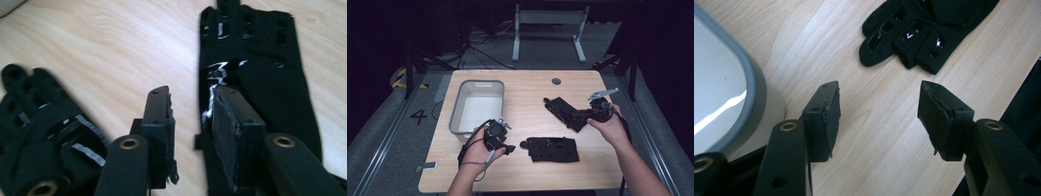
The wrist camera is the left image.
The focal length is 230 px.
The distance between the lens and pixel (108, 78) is 9.5 inches.
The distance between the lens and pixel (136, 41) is 10.1 inches.
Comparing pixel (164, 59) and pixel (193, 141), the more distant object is pixel (164, 59).
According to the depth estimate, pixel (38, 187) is 2.3 inches from the camera.
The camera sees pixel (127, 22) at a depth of 10.5 inches.
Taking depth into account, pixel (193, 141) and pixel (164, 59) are 3.6 inches apart.
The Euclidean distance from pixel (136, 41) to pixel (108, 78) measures 2.1 inches.
